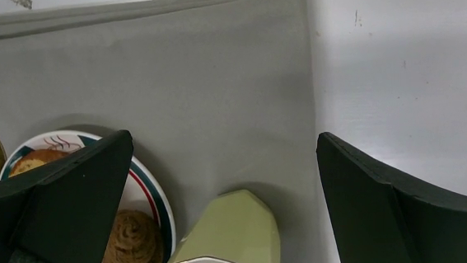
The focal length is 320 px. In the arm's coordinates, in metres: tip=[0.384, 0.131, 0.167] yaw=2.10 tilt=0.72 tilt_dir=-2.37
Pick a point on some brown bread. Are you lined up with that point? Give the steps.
Brown bread: pixel (129, 256)
Going straight down, the gripper lands at: (262, 92)
Gap right in the image ≈ -0.104 m
Gap up in the image ≈ -0.138 m
Image right, in the arm's axes = (cos(yaw), sin(yaw)) = (cos(2.10), sin(2.10)) = (-0.505, 0.863)
Image up, in the arm's axes = (-sin(yaw), cos(yaw)) = (-0.863, -0.505)
Move = gap right × image right + gap up × image up = -0.104 × (-0.505, 0.863) + (-0.138) × (-0.863, -0.505) = (0.172, -0.020) m
Target = tip + move = (0.384, 0.131) + (0.172, -0.020) = (0.556, 0.111) m
Length of the move = √(0.172² + (-0.020)²) = 0.173 m
Lined up (within 0.02 m)? 0.173 ≥ 0.02, so no
